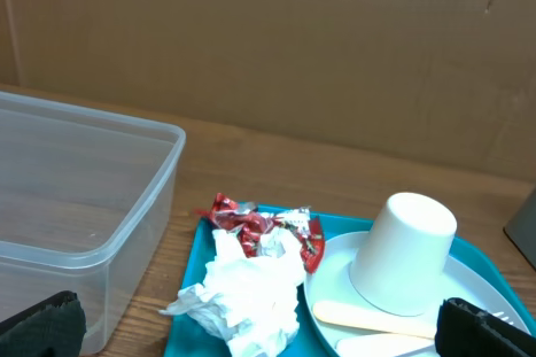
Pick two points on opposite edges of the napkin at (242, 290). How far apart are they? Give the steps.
True span ~ 7.7 cm
Edges: (206, 266), (298, 327)
Apparent span = sqrt((298 - 206)**2 + (327 - 266)**2) = 110 px
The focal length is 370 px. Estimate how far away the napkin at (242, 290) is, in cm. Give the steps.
Depth = focal length * true span / apparent span = 370 * 7.7 / 110 = 25.9 cm
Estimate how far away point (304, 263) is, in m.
0.32
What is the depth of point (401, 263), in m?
0.30
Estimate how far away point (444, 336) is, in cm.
9.3
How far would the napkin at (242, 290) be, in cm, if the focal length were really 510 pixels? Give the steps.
Depth = focal length * true span / apparent span = 510 * 7.7 / 110 = 35.7 cm
